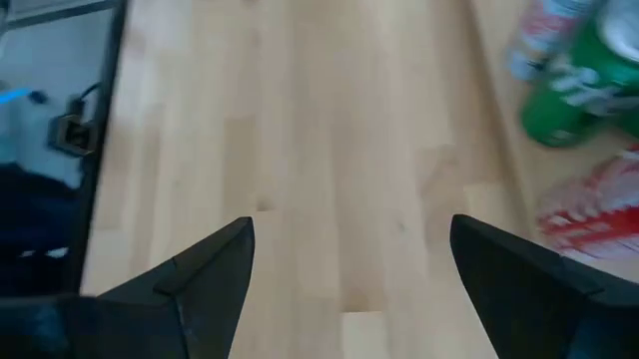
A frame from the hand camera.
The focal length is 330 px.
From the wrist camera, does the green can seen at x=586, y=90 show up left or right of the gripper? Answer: I'd say right.
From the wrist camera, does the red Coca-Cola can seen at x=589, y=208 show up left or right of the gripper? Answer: I'd say right.
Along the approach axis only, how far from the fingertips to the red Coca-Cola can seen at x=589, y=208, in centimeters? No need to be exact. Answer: Estimated 9 cm.
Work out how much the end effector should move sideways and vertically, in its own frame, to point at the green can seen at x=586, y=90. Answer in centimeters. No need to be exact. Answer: Go 17 cm right and 4 cm up.
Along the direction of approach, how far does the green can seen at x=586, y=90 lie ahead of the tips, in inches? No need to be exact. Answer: Roughly 5 in ahead of the tips.
